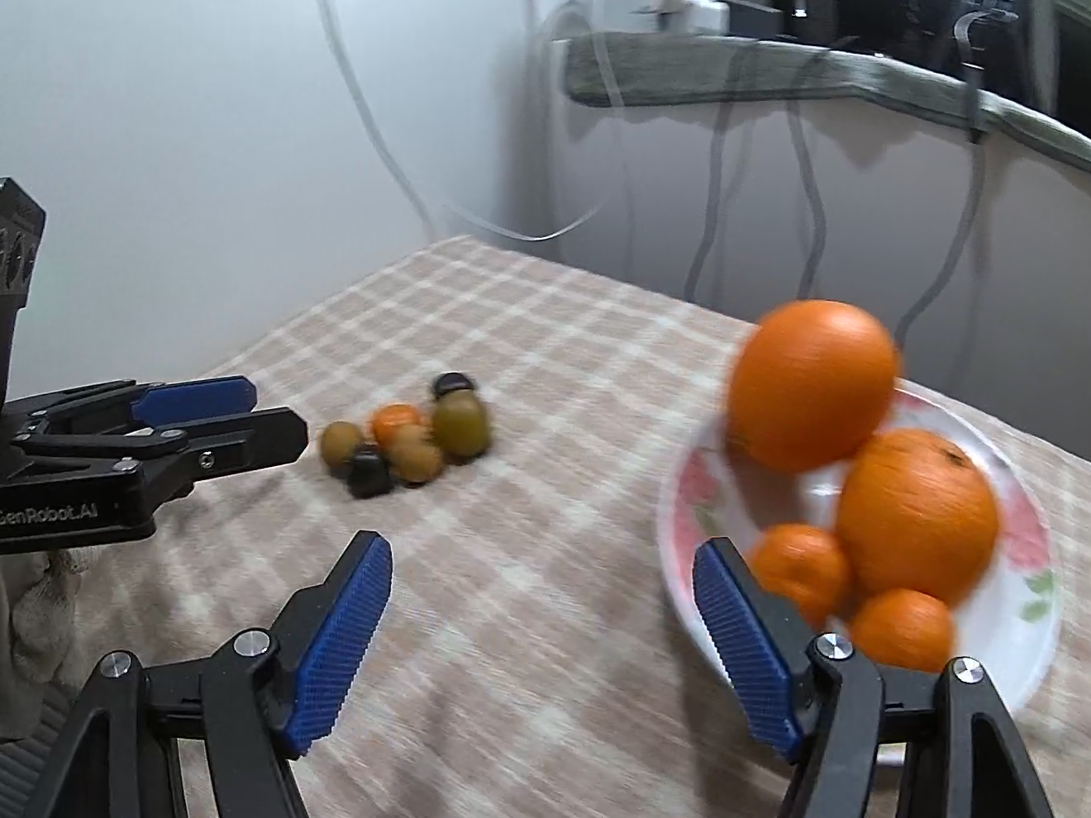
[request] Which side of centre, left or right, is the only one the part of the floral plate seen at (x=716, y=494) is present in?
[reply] Right
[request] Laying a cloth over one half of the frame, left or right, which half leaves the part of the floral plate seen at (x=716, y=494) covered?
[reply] Right
